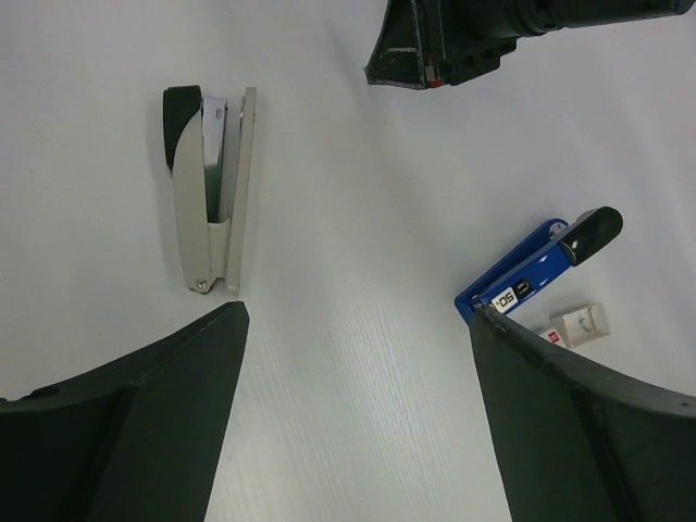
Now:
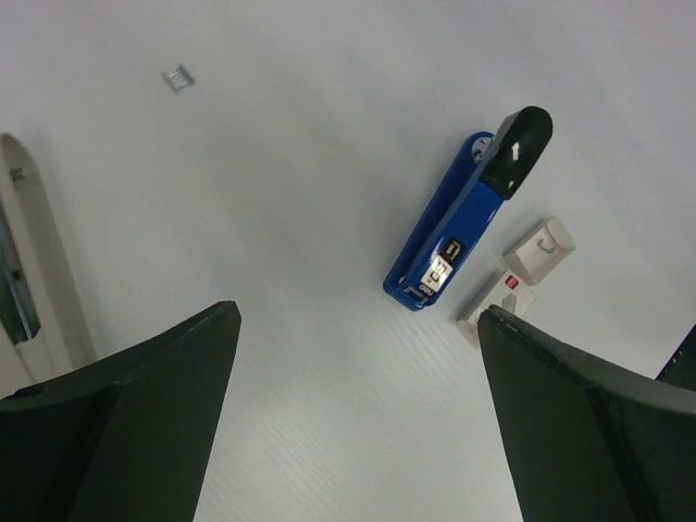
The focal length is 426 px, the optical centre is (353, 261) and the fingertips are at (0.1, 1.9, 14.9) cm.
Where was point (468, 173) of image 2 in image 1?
[542, 244]
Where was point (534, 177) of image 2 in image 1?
[589, 269]
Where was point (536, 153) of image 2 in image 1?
[606, 239]
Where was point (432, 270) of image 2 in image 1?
[502, 296]
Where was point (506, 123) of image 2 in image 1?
[583, 216]
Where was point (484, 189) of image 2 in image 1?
[558, 252]
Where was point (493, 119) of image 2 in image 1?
[572, 211]
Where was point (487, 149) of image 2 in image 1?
[561, 232]
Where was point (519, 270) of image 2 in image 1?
[561, 331]
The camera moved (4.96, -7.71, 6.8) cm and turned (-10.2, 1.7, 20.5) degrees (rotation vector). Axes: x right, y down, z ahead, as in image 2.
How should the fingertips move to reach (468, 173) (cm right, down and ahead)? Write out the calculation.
Same point in image 1: (542, 244)
Lens distortion: small
With the camera's turn undone = (542, 244) rotated by (10.2, -1.7, -20.5) degrees = (502, 104)
Parallax in y = 104 - 173 = -69 px
Pixels from centre = 104 - 261 = -157 px
Depth = (focal length * move down - pixels from centre * move ahead) / parallax = (426 * (-7.71) - (-157) * 6.8) / (-69) = (-3284.46 - (-1067.6)) / (-69) = -2216.86 / (-69) = 32.1 cm
Right of the camera = (x - centre x) * depth / focal length = (468 - 353) * 32.1 / 426 = 8.7 cm
Down from the camera = (y - centre y) * depth / focal length = (173 - 261) * 32.1 / 426 = -6.6 cm
From the fingertips = (right, down, depth) - fingertips = (8.7, -6.6, 32.1) - (0.1, 1.9, 14.9) = (8.6, -8.5, 17.2) cm
Between the fingers? no
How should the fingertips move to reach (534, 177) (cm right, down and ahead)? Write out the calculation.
Same point in image 1: (589, 269)
Lens distortion: small
With the camera's turn undone = (589, 269) rotated by (10.2, -1.7, -20.5) degrees = (554, 112)
Parallax in y = 112 - 177 = -65 px
Pixels from centre = 112 - 261 = -149 px
Depth = (focal length * move down - pixels from centre * move ahead) / parallax = (426 * (-7.71) - (-149) * 6.8) / (-65) = (-3284.46 - (-1013.2)) / (-65) = -2271.26 / (-65) = 34.9 cm
Right of the camera = (x - centre x) * depth / focal length = (534 - 353) * 34.9 / 426 = 14.8 cm
Down from the camera = (y - centre y) * depth / focal length = (177 - 261) * 34.9 / 426 = -6.9 cm
From the fingertips = (right, down, depth) - fingertips = (14.8, -6.9, 34.9) - (0.1, 1.9, 14.9) = (14.7, -8.8, 20.0) cm
Between the fingers? no
